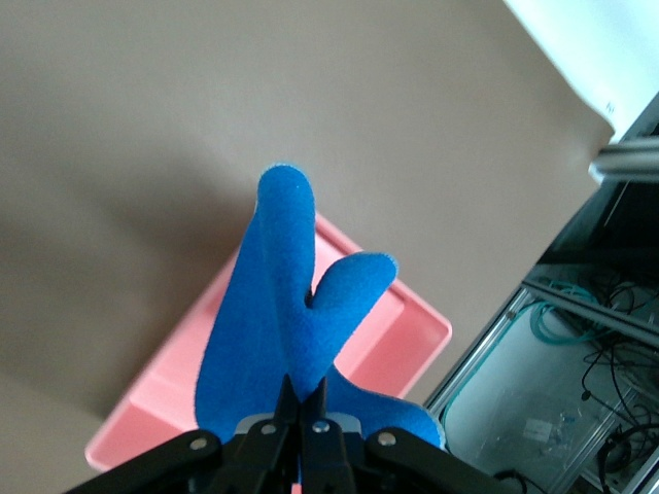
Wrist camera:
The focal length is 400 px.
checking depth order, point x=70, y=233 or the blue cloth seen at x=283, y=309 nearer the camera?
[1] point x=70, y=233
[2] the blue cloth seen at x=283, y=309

2

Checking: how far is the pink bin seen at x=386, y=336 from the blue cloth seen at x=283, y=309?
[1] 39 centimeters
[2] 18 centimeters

1

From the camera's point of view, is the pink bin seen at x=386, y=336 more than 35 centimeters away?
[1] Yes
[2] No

1

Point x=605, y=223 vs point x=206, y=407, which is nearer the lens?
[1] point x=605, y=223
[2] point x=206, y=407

2

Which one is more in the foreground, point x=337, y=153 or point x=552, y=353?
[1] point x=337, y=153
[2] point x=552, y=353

1

